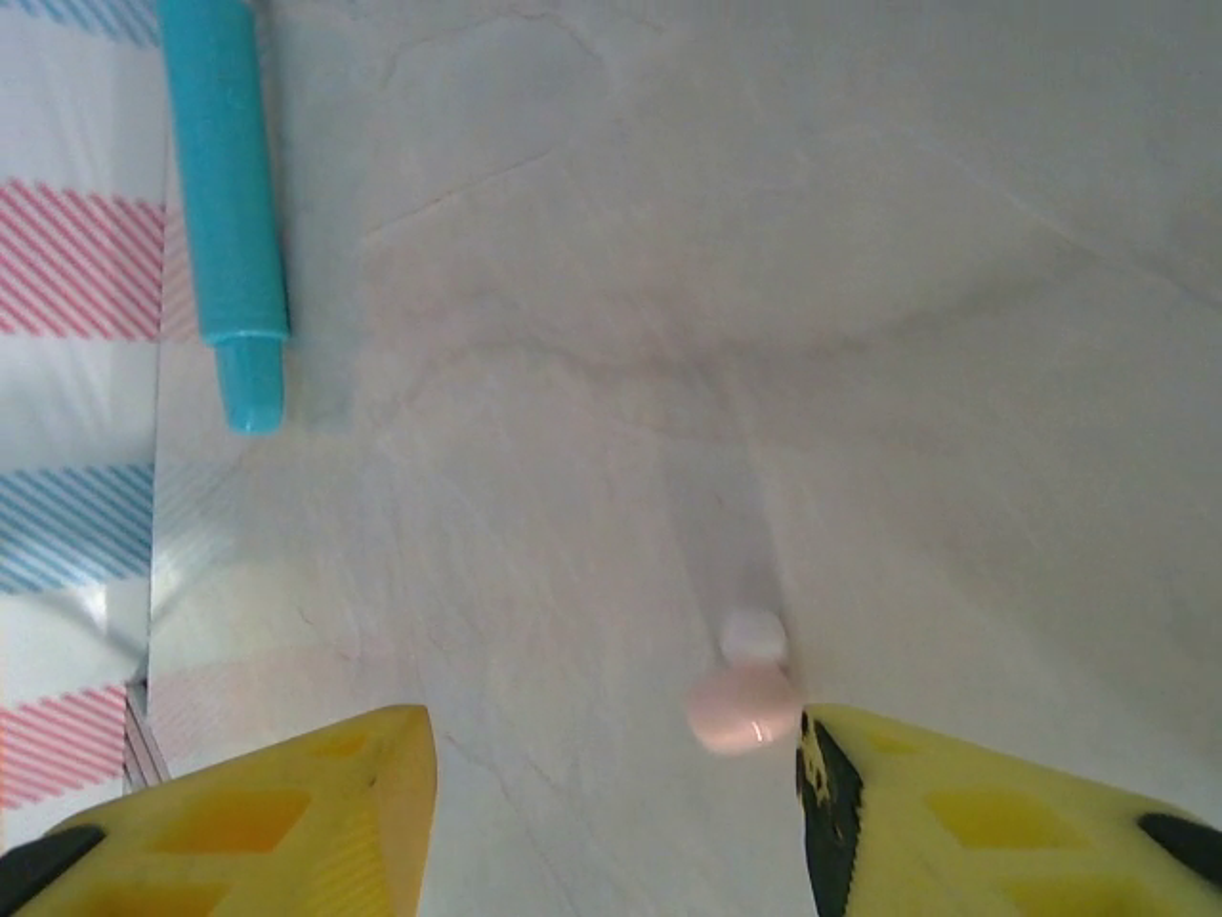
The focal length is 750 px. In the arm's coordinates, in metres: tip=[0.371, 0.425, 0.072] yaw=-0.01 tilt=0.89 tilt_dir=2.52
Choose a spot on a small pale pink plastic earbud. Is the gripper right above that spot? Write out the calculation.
Small pale pink plastic earbud: at (745, 707)
Spot straight below the gripper: (837, 660)
Offset right in the image ≈ -0.012 m
Offset up in the image ≈ -0.008 m
Image right, in the arm's axes = (cos(yaw), sin(yaw)) = (cos(-0.01), sin(-0.01)) = (1.000, -0.010)
Image up, in the arm's axes = (-sin(yaw), cos(yaw)) = (0.010, 1.000)
Move = offset right × image right + offset up × image up = -0.012 × (1.000, -0.010) + (-0.008) × (0.010, 1.000) = (-0.012, -0.008) m
New position = tip + move = (0.371, 0.425) + (-0.012, -0.008) = (0.359, 0.417) m
Distance to move = √((-0.012)² + (-0.008)²) = 0.014 m
Lined up (within 0.02 m)? 0.014 < 0.02, so yes
